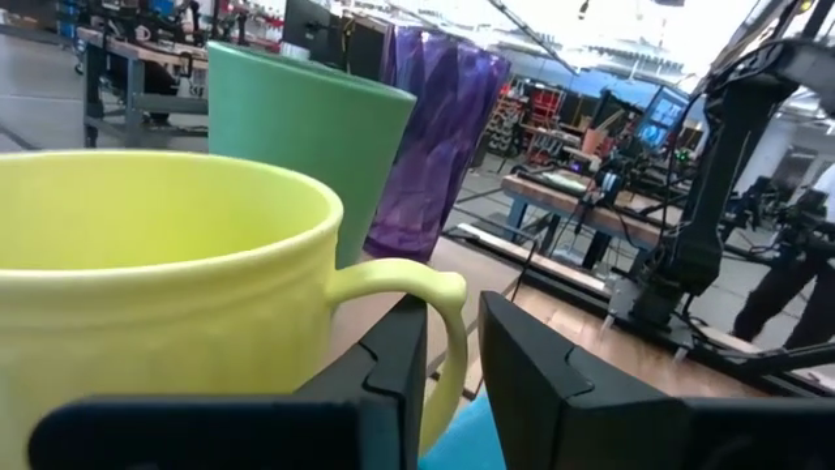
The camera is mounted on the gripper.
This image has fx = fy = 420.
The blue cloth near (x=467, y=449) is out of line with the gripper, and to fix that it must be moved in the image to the left.
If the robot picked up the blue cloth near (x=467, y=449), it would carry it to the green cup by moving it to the left in the frame.
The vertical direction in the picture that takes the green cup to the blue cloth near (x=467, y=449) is down.
